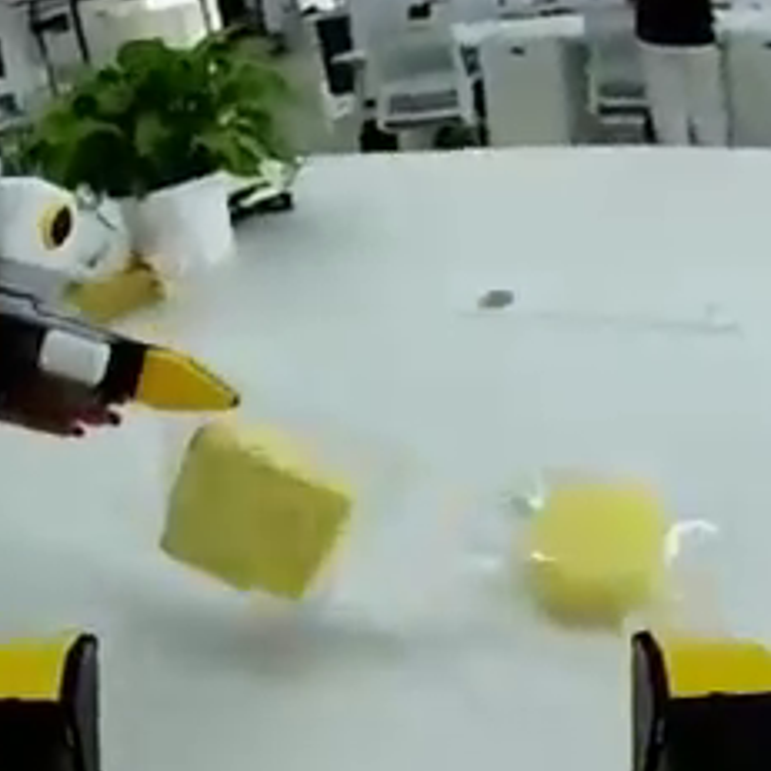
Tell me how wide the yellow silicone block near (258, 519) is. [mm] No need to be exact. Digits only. 86
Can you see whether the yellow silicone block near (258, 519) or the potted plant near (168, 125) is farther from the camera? potted plant
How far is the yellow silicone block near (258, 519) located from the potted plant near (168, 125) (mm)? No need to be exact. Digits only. 618
